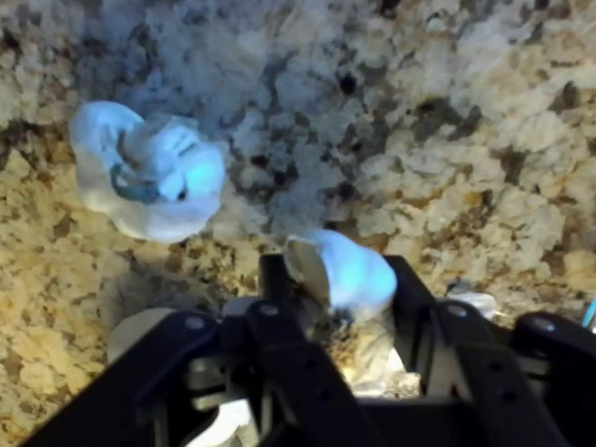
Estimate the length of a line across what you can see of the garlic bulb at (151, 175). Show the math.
Actual span ~ 4.8 cm
Opposite edges: (76, 159), (221, 191)
Span in the image = sqrt((221 - 76)**2 + (191 - 159)**2) = 148 px
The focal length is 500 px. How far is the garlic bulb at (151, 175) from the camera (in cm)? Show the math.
Distance = focal length * actual span / span in the image = 500 * 4.8 / 148 = 16.2 cm
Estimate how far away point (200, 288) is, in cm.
20.7
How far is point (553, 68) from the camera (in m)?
0.163
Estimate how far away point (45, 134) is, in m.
0.190
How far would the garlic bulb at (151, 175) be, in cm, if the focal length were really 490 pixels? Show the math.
Distance = focal length * actual span / span in the image = 490 * 4.8 / 148 = 15.9 cm
